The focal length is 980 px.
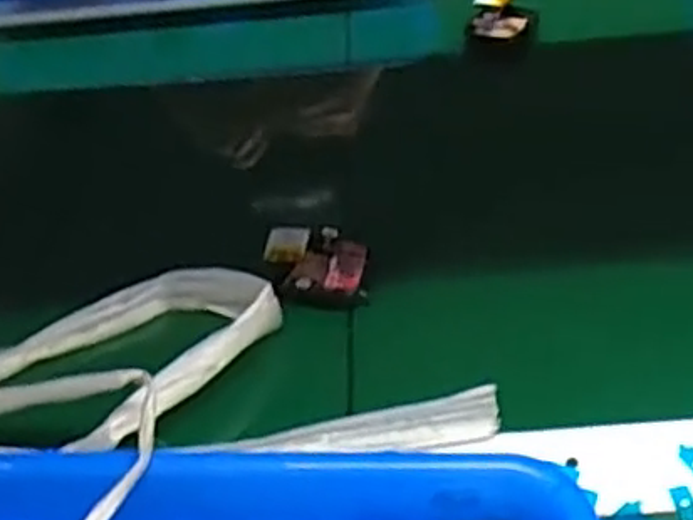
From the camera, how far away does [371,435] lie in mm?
386

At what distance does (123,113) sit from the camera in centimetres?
168.9

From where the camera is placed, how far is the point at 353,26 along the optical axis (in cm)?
70.5

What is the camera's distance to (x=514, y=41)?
0.618m

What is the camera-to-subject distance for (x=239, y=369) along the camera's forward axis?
44.0 cm

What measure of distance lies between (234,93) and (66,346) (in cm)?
81.1

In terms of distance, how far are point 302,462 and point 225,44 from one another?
41.5 cm

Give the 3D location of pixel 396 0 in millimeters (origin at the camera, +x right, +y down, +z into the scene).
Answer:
(36, -181, 699)

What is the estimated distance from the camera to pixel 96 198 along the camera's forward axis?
5.868 feet

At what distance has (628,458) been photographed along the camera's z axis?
371 mm

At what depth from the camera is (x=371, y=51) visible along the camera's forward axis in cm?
71.3

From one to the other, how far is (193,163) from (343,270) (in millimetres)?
1289

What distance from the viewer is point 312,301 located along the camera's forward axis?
1.500 feet

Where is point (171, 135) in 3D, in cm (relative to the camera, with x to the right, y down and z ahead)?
(-29.4, -20.9, 167.3)

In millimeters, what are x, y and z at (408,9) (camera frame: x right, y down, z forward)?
(44, -176, 704)

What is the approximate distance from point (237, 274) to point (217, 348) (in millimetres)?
56

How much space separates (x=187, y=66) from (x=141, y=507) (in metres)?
0.422
